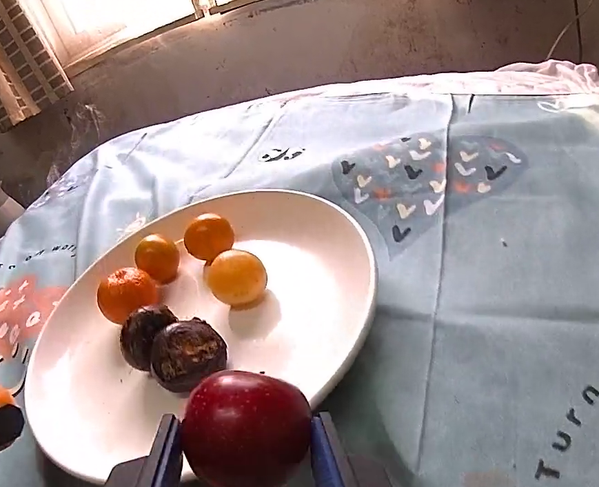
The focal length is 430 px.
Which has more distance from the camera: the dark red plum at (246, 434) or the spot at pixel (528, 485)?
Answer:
the spot at pixel (528, 485)
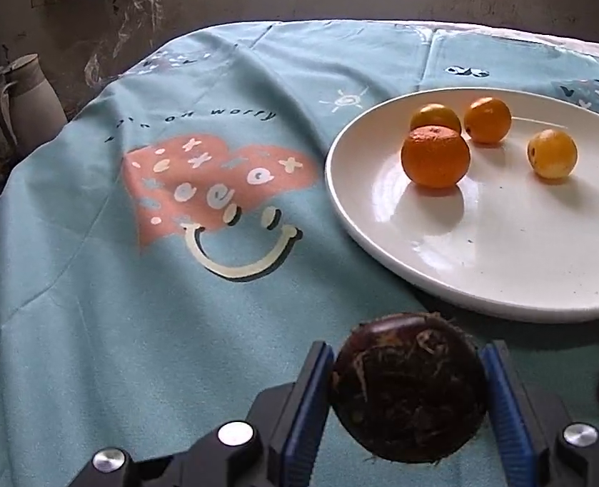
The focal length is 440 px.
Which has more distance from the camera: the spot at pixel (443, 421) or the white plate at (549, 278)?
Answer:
the white plate at (549, 278)
